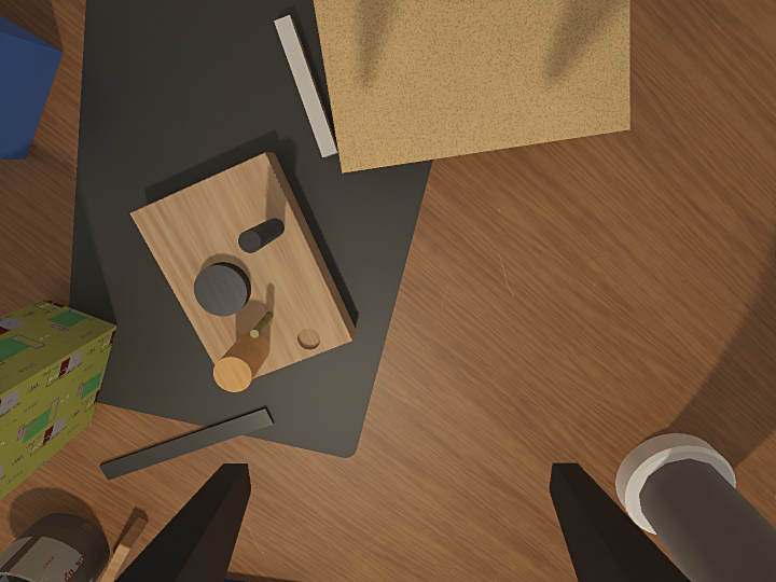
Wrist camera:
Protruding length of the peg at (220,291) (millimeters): 10
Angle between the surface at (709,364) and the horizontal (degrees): 0
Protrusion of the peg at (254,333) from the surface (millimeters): 37
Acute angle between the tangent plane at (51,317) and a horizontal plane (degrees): 90
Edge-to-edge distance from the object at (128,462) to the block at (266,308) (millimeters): 35
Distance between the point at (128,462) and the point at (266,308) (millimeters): 205
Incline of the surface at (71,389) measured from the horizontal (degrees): 90
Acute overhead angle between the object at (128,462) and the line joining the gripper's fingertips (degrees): 20
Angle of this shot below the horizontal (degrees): 74
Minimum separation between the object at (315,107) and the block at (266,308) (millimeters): 33
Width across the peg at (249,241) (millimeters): 13
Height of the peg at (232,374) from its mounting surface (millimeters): 45
